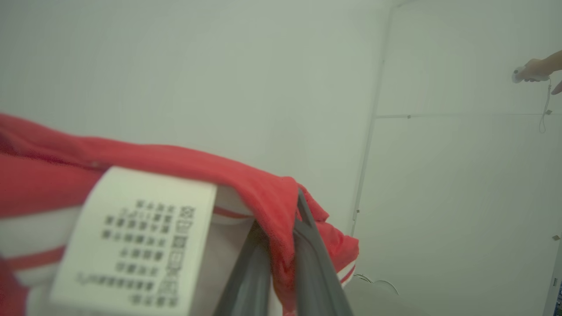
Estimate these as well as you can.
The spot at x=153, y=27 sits forty-five centimetres from the camera.
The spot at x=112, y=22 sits forty-one centimetres from the camera.
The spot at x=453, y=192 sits eighty-nine centimetres from the camera.
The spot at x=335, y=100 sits ninety-two centimetres from the camera.
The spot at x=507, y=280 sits seventy-five centimetres from the camera.
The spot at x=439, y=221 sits ninety-two centimetres from the camera.
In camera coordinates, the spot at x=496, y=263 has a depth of seventy-seven centimetres.
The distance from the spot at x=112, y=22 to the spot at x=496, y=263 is one hundred thirty-five centimetres.
